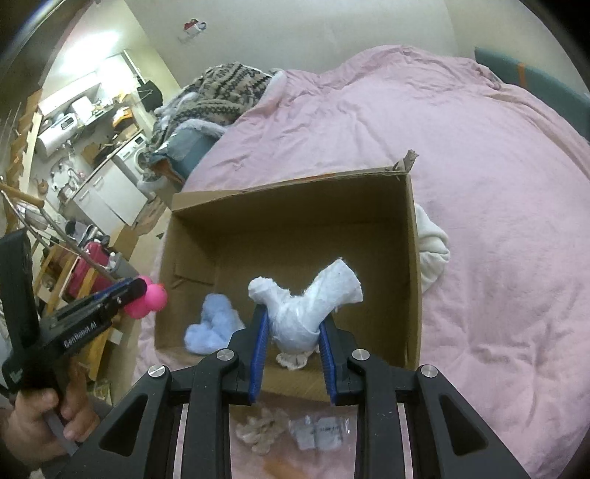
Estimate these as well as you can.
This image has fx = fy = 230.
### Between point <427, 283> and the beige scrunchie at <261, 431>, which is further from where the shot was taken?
point <427, 283>

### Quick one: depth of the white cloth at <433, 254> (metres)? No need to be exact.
The white cloth at <433, 254> sits about 0.23 metres away.

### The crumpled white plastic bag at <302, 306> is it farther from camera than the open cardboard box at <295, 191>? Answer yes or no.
no

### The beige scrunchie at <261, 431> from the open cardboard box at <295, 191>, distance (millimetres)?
Best guess: 256 millimetres.

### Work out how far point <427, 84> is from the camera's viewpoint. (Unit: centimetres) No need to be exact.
About 66 centimetres from the camera.

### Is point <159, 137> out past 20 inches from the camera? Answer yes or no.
yes

